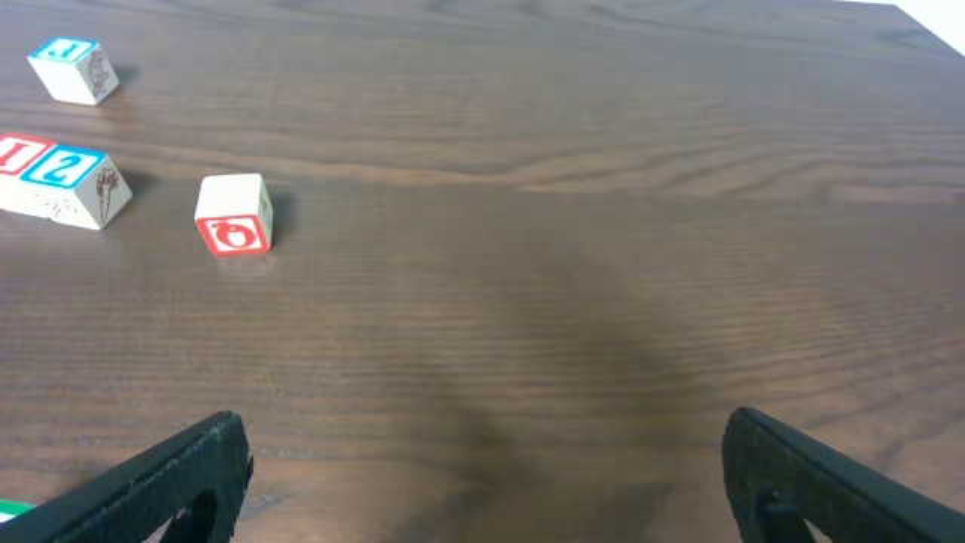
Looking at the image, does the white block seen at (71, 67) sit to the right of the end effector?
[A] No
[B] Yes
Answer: A
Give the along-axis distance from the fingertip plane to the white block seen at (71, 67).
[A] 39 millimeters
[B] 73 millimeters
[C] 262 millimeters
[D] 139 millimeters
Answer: C
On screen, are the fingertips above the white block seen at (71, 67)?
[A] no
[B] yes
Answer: A
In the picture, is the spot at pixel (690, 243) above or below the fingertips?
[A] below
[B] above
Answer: B
